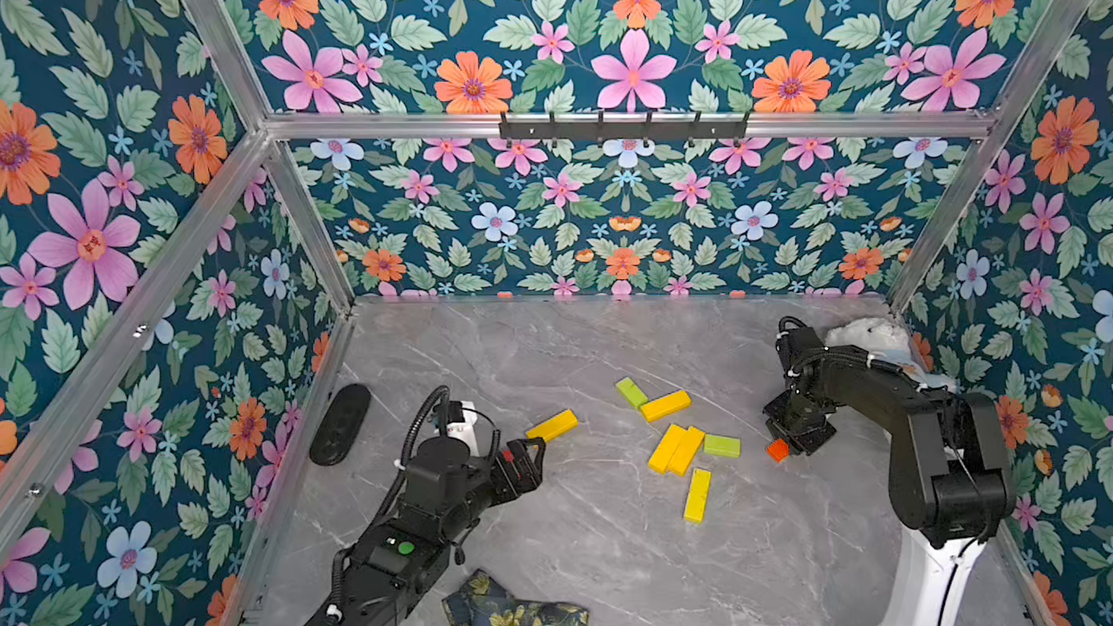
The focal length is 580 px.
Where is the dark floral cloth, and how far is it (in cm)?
(481, 604), 80.6 cm
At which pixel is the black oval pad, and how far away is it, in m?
(346, 407), 1.014 m
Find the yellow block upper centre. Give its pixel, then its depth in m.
(676, 402), 1.054 m
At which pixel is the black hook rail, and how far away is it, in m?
(552, 129), 0.935 m
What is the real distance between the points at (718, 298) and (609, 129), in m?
0.463
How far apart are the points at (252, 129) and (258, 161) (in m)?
0.057
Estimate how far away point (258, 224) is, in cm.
98.0
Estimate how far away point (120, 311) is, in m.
0.680
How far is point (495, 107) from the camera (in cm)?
94.0
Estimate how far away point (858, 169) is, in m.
1.035
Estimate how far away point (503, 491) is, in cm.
72.5
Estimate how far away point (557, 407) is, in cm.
105.3
